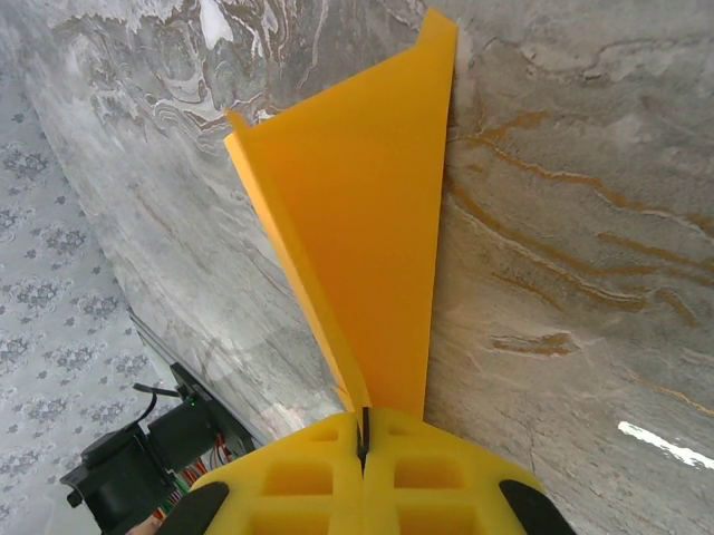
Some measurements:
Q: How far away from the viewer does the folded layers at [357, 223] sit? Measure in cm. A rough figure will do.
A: 10 centimetres.
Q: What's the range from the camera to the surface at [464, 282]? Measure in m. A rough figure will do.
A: 0.12 metres.
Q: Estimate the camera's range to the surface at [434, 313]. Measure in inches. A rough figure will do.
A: 5 inches.
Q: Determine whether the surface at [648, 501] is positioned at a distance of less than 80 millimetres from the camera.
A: No.
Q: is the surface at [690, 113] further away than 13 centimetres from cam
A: No.
